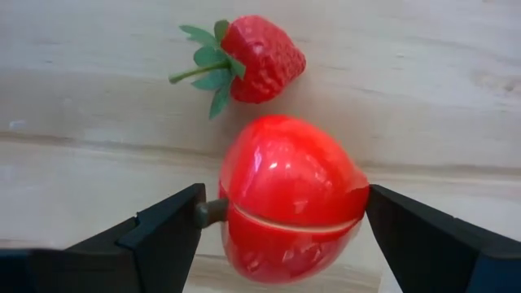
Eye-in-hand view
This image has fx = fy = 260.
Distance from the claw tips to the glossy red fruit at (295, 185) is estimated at 3 centimetres.
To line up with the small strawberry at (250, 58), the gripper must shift left.
